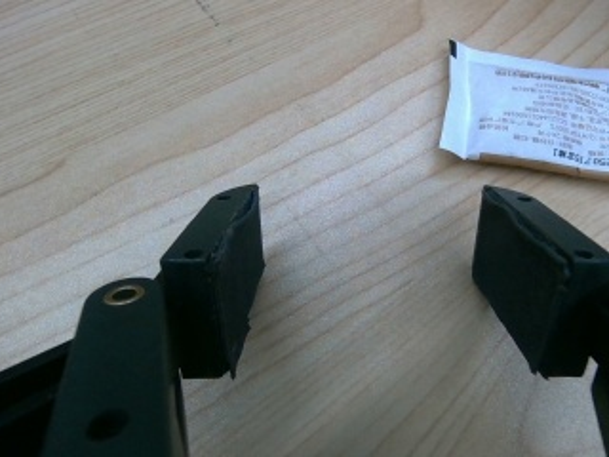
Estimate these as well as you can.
How far apart are the spot at pixel [155, 214] and the sachet at [564, 115] in real space, point to point? Answer in millimetres. ~120 mm
What's the 3D distance the spot at pixel [480, 90] to the spot at pixel [539, 305]? Answer in millimetres. ~79 mm
Let me check the distance from the spot at pixel [50, 126] to the spot at pixel [488, 119]. Answer in millimetres. ~131 mm
Give me the direct distance from the spot at pixel [493, 254] to the spot at pixel [385, 39]. Answer in millimetres. ~92 mm
Camera distance of the sachet at [564, 115]? Answer in millimetres. ~115 mm
For the spot at pixel [155, 214] and the spot at pixel [539, 305], whose distance to the camera is larger? the spot at pixel [155, 214]
